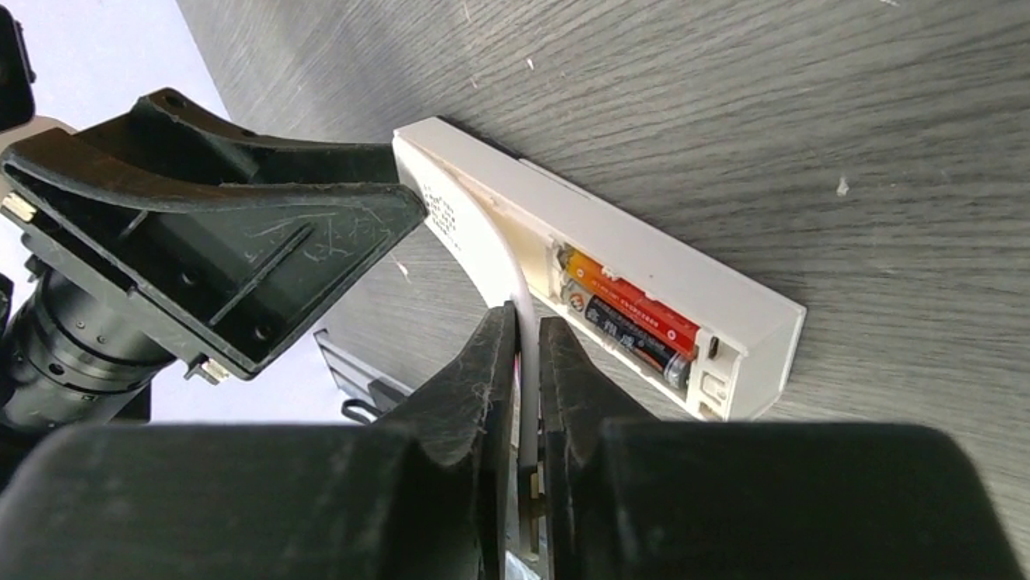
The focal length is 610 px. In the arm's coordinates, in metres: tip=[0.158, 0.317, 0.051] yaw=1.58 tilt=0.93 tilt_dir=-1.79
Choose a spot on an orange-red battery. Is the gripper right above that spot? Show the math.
Orange-red battery: pixel (658, 320)
Where the gripper would land: (584, 298)
Error right in the picture ≈ 0.023 m
Error up in the picture ≈ 0.010 m, after correcting for the viewing angle (in raw pixels, the point is below the landing spot)
Picture right, in the arm's axes = (cos(yaw), sin(yaw)) = (cos(1.58), sin(1.58)) = (-0.009, 1.000)
Picture up, in the arm's axes = (-sin(yaw), cos(yaw)) = (-1.000, -0.009)
Move = error right · picture right + error up · picture up = 0.023 · (-0.009, 1.000) + 0.010 · (-1.000, -0.009) = (-0.010, 0.023) m
Goal = tip + move = (0.158, 0.317) + (-0.010, 0.023) = (0.148, 0.340) m
Distance to move = √((-0.010)² + 0.023²) = 0.025 m
Lined up (within 0.02 m)? 0.025 ≥ 0.02, so no
